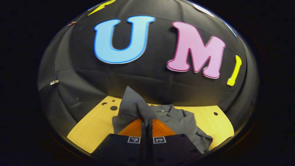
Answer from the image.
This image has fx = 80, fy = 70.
Depth of the point at (150, 52) from the viewer? Give it in centimetres.
=> ~29.6 cm
If you measured from the camera, would the point at (177, 45) or the black cloth wall at pixel (147, 85) be closer?
=> the point at (177, 45)
Find the depth of the point at (153, 104). Give it in centimetres.
=> ~51.0 cm
distance camera the point at (157, 57)
Give it in centimetres.
=> ~30.6 cm
Depth of the point at (134, 72) from the viewer? Give it in centimetres.
=> ~36.6 cm
Is the point at (125, 77) more distant from the camera than 30 cm? (Y/N)
=> Y
